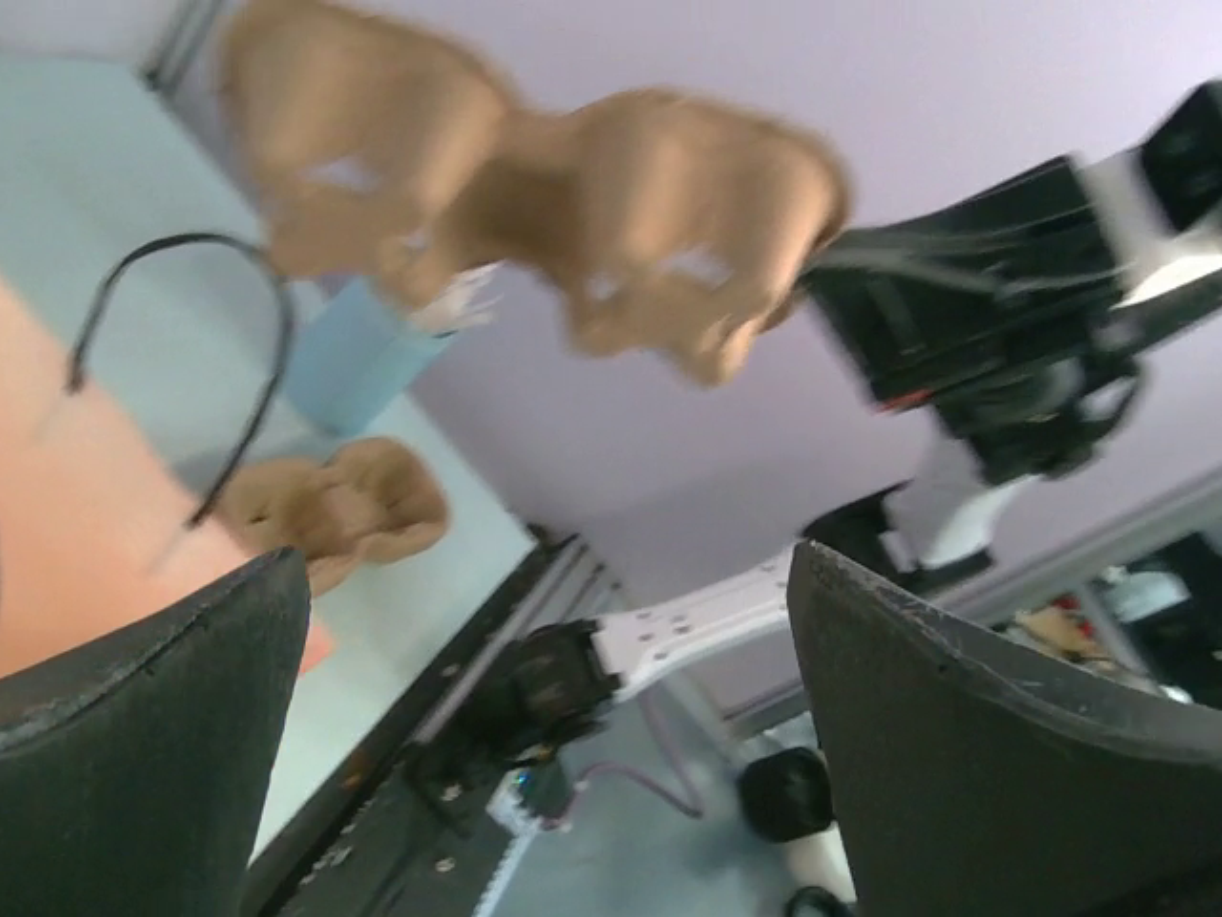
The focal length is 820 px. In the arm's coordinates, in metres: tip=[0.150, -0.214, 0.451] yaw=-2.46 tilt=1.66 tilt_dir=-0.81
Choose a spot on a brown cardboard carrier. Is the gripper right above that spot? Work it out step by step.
Brown cardboard carrier: at (665, 199)
Spot straight below the gripper: below the image
Offset right in the image ≈ 0.023 m
Offset up in the image ≈ 0.135 m
Image right, in the arm's axes = (cos(yaw), sin(yaw)) = (cos(-2.46), sin(-2.46)) = (-0.777, -0.630)
Image up, in the arm's axes = (-sin(yaw), cos(yaw)) = (0.630, -0.777)
Move = offset right × image right + offset up × image up = 0.023 × (-0.777, -0.630) + 0.135 × (0.630, -0.777) = (0.067, -0.119) m
Goal = tip + move = (0.150, -0.214) + (0.067, -0.119) = (0.217, -0.333) m
Distance to move = √(0.067² + (-0.119)²) = 0.137 m
Lined up (within 0.02 m)? 0.137 ≥ 0.02, so no
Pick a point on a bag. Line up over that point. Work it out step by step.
Bag: at (107, 543)
Spot straight below the gripper: below the image
Offset right in the image ≈ -0.042 m
Offset up in the image ≈ 0.132 m
Image right, in the arm's axes = (cos(yaw), sin(yaw)) = (cos(-2.46), sin(-2.46)) = (-0.777, -0.630)
Image up, in the arm's axes = (-sin(yaw), cos(yaw)) = (0.630, -0.777)
Move = offset right × image right + offset up × image up = -0.042 × (-0.777, -0.630) + 0.132 × (0.630, -0.777) = (0.116, -0.076) m
Goal = tip + move = (0.150, -0.214) + (0.116, -0.076) = (0.266, -0.290) m
Distance to move = √(0.116² + (-0.076)²) = 0.139 m
Already lined up (within 0.02 m)? 0.139 ≥ 0.02, so no
